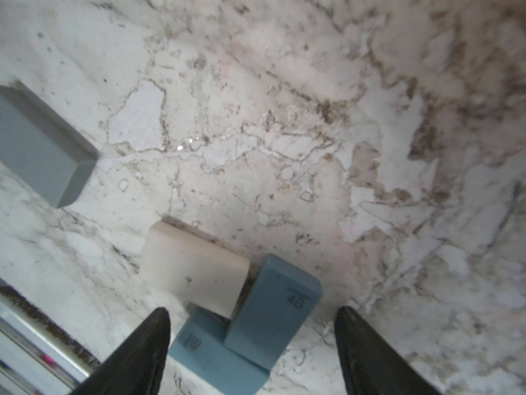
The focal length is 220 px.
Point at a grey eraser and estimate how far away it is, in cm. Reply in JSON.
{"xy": [22, 132], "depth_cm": 8.9}
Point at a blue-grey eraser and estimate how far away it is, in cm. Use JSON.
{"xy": [285, 294], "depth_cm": 8.9}
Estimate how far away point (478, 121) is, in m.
0.073
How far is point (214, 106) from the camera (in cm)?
8.5
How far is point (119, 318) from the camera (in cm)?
11.9
